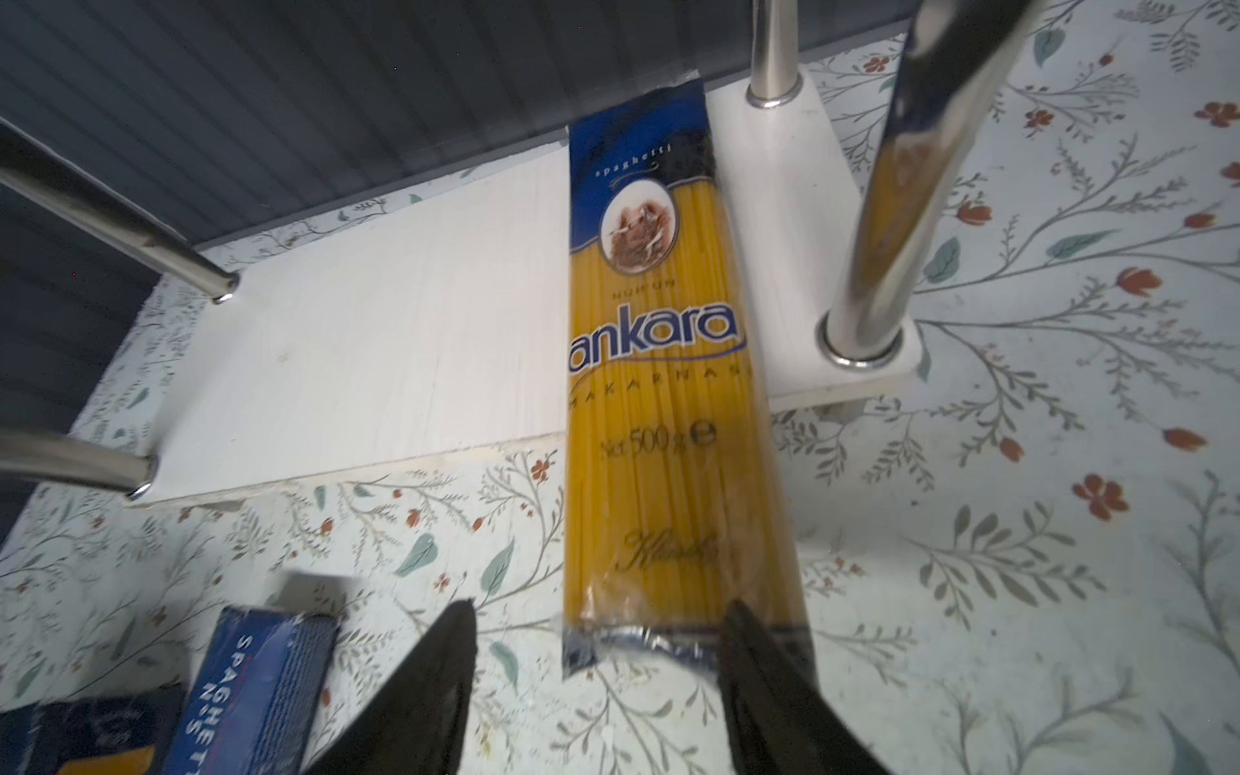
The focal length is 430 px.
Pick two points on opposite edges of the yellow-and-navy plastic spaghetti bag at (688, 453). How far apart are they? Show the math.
Actual size ≈ 26.0 cm
Edge pixels: (688, 82), (688, 662)
Size in the image = 662 - 82 = 580 px
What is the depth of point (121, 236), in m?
0.318
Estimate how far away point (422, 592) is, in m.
0.269
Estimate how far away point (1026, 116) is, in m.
0.260
